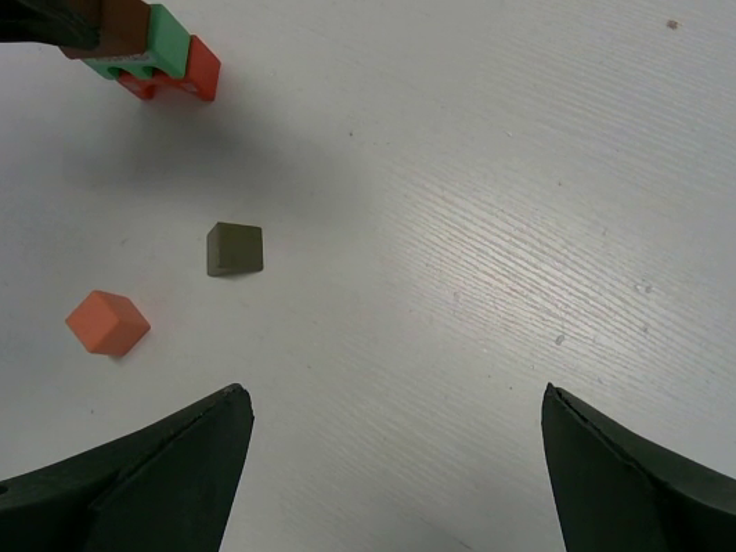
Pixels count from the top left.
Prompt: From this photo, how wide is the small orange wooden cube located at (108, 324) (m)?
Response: The small orange wooden cube located at (108, 324) has a width of 0.040 m.

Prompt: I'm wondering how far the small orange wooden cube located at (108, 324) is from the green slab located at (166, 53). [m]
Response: The 3D distance between the green slab located at (166, 53) and the small orange wooden cube located at (108, 324) comes to 0.168 m.

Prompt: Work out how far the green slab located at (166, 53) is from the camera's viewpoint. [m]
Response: The distance between the lens and the green slab located at (166, 53) is 0.322 m.

